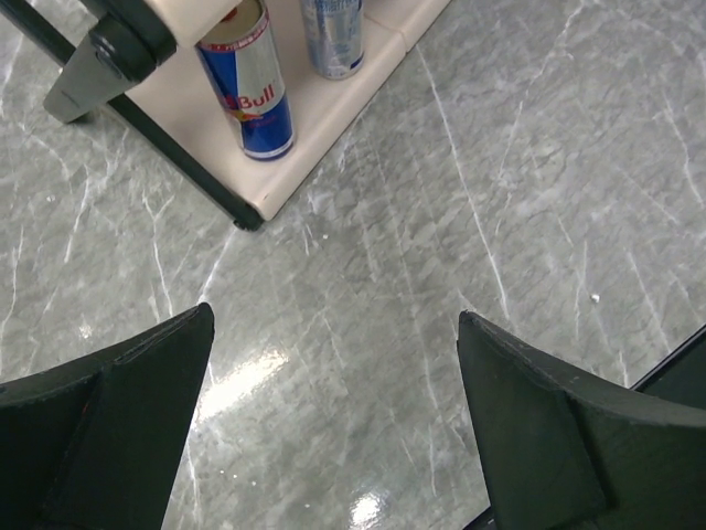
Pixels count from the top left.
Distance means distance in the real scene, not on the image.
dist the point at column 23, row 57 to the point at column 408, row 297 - 46.1 cm
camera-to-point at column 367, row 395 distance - 35.1 cm
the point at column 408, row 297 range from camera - 37.5 cm
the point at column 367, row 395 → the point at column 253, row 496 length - 11.6 cm
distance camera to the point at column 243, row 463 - 33.4 cm
